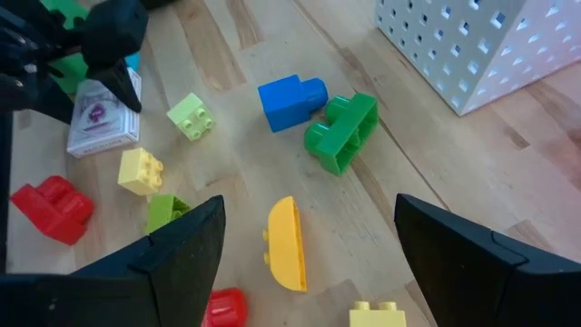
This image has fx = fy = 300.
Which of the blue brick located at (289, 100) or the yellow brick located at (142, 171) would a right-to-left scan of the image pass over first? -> the blue brick
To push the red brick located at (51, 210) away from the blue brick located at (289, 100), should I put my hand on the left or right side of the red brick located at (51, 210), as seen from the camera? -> right
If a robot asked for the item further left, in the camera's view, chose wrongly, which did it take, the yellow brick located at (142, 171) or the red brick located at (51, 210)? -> the yellow brick
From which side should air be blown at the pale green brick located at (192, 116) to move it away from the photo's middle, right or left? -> right
